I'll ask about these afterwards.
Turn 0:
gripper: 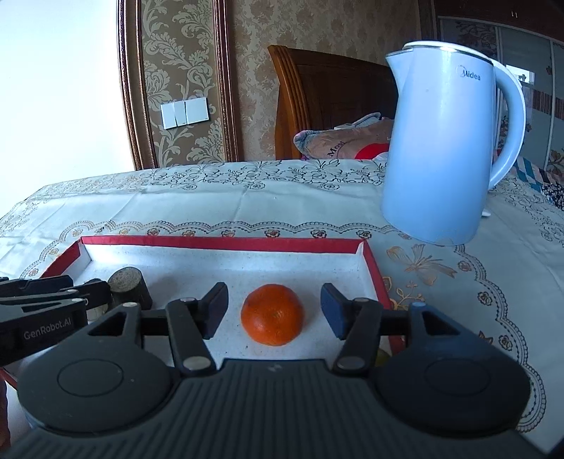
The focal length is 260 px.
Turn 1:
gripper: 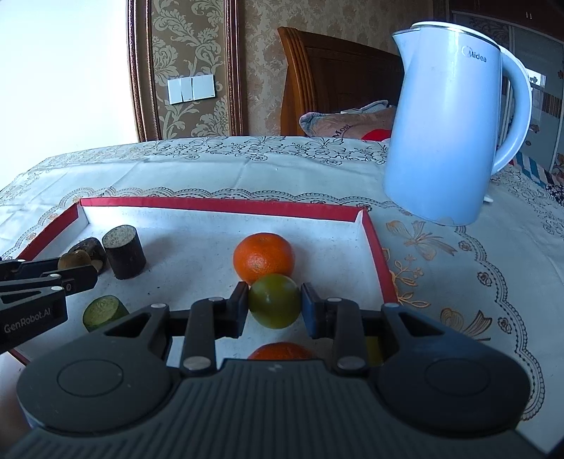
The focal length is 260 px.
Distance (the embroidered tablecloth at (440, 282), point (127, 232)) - 26.8 cm
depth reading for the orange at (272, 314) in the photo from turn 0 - 16.4 cm
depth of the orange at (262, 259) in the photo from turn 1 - 17.2 cm
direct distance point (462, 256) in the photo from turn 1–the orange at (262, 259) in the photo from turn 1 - 20.0 cm
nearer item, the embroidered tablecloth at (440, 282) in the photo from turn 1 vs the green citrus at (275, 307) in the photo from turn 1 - the green citrus
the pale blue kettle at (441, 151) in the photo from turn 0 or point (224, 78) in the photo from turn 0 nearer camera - the pale blue kettle at (441, 151) in the photo from turn 0
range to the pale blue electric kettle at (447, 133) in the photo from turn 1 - 22.8 cm
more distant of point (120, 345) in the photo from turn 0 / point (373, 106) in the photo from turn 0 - point (373, 106) in the photo from turn 0
